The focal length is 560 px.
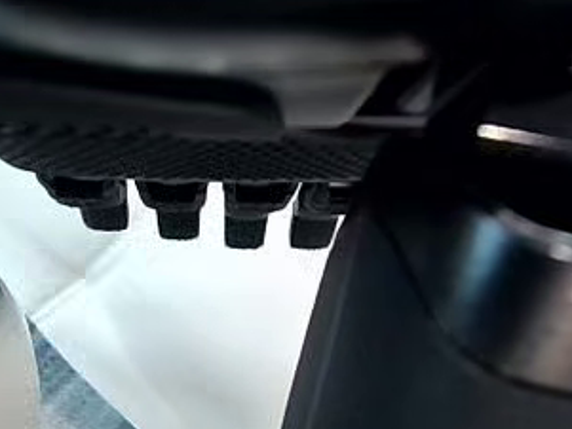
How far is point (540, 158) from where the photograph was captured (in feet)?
0.173

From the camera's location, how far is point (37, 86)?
0.054 metres

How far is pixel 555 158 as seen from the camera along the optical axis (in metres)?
0.053

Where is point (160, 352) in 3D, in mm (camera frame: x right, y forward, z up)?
(-100, 430, -108)

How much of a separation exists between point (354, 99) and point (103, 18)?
2.3cm

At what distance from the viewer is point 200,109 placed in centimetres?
5.6

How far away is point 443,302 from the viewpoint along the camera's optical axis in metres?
0.045

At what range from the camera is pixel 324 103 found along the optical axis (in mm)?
56

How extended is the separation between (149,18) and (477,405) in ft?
0.131

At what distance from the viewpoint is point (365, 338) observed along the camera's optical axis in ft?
0.169

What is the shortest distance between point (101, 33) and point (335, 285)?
32mm

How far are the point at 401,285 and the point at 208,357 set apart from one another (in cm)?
36.5

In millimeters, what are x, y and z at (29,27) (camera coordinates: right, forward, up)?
(-21, 48, 15)

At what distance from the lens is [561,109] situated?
2.10 inches

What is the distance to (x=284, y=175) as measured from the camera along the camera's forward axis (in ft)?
0.238

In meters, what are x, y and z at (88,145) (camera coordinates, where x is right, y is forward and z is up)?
(-0.024, 0.068, 0.008)

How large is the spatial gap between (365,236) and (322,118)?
0.49 inches
